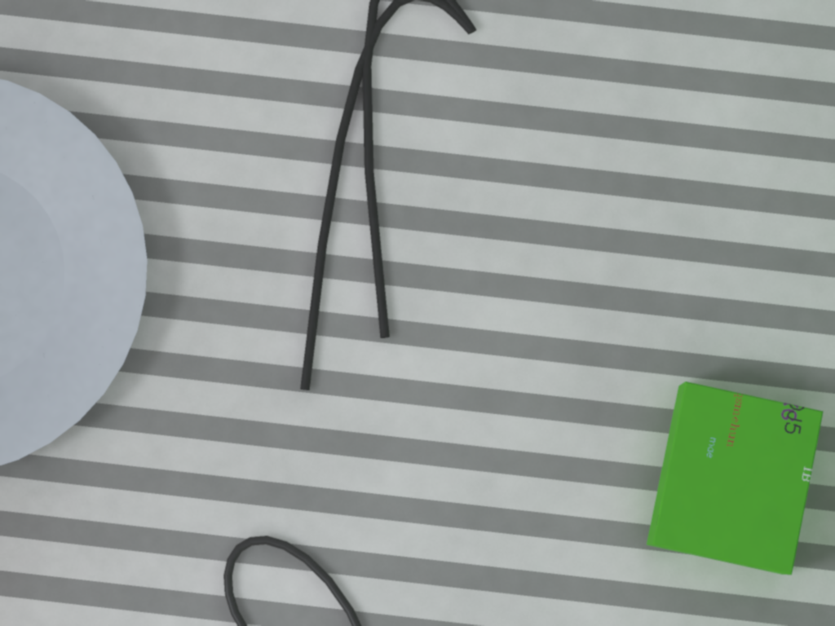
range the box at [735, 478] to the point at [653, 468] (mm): 48
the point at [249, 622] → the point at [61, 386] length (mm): 156
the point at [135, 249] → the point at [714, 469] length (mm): 319
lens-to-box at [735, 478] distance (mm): 1000
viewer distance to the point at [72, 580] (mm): 1022
